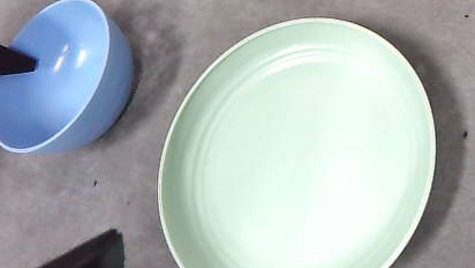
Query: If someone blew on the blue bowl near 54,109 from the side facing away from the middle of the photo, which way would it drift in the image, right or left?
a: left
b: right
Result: b
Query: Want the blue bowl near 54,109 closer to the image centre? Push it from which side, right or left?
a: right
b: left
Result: b
